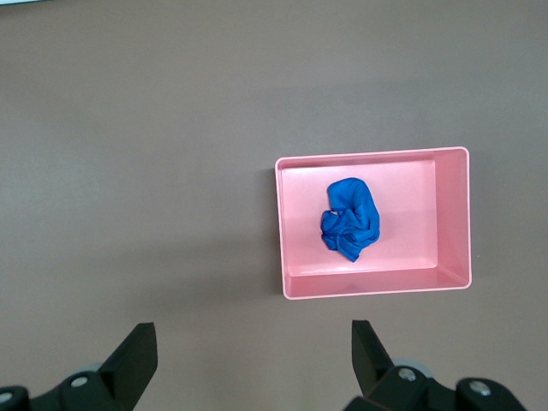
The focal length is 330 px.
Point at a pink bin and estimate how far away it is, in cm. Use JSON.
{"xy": [419, 187], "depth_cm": 64.2}
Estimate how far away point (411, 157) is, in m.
0.619
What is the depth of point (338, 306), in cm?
66.4
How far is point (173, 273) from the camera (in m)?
0.664
